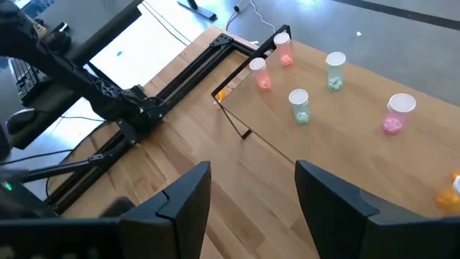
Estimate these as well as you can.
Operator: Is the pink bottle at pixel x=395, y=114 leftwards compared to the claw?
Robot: no
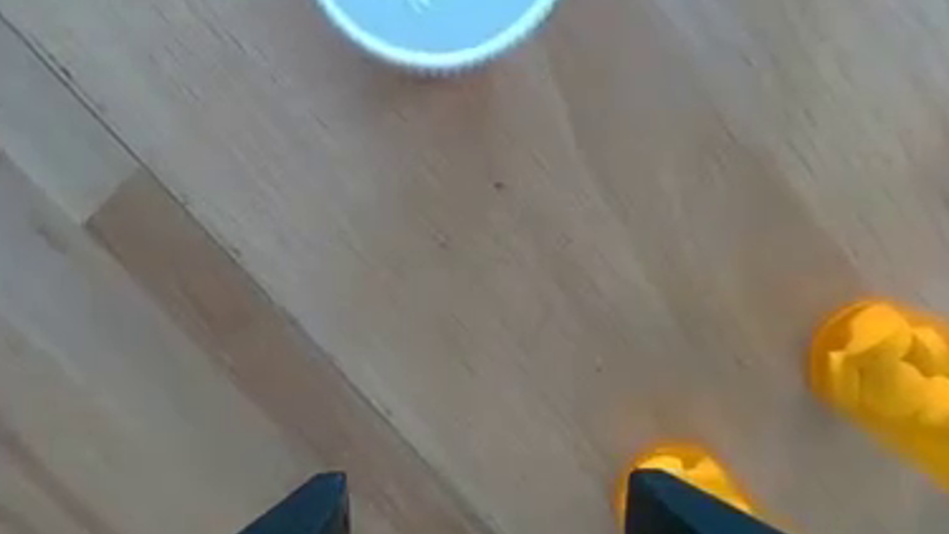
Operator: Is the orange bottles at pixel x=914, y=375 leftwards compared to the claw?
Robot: no
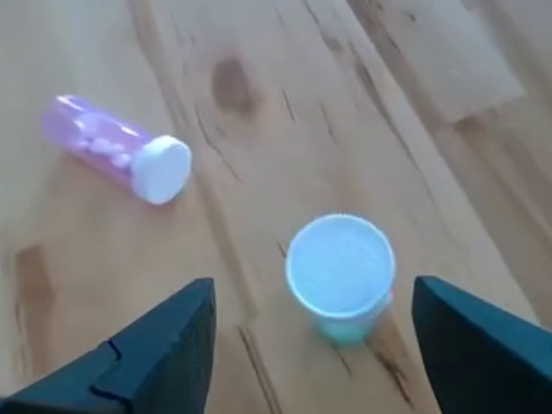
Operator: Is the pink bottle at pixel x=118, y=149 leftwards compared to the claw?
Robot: yes
